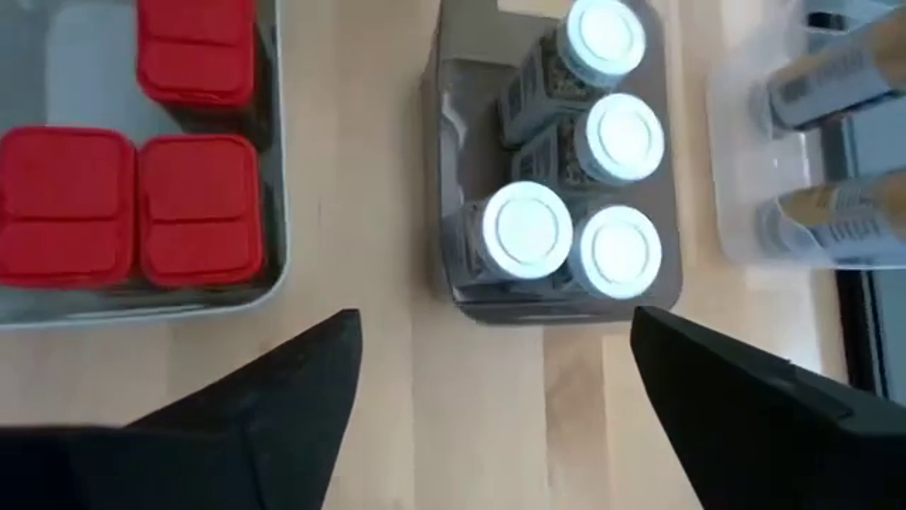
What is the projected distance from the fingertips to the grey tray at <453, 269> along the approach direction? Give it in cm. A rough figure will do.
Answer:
approximately 13 cm
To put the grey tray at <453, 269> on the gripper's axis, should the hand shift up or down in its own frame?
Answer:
down
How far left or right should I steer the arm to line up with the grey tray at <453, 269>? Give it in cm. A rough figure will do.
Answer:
left 1 cm
